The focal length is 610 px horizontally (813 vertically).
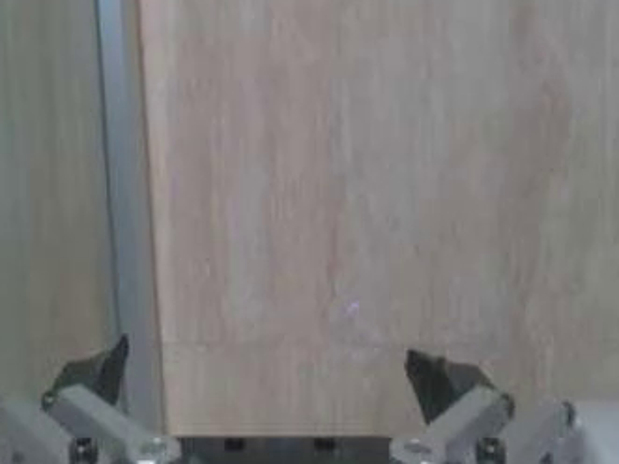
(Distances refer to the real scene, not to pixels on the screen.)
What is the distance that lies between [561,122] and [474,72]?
85mm

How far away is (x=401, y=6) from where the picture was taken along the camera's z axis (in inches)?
21.52

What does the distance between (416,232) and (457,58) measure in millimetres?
125

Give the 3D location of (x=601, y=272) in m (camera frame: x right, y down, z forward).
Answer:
(0.264, 0.027, 0.584)

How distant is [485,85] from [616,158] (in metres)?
0.126

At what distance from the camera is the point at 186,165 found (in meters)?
0.576

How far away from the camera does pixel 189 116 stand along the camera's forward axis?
1.862 feet

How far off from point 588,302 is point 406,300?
0.540 ft

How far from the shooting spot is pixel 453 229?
1.905 ft

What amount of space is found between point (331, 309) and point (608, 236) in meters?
0.257

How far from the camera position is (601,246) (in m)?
0.580

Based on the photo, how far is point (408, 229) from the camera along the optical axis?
1.909ft

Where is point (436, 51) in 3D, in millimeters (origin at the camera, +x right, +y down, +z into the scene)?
(112, -123, 552)

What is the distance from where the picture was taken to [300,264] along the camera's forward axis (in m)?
0.589

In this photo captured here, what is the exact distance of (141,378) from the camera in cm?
59.5

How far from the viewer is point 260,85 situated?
56.1 centimetres

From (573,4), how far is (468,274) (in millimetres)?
201

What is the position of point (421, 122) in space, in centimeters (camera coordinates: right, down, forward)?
(10.0, -7.6, 56.4)
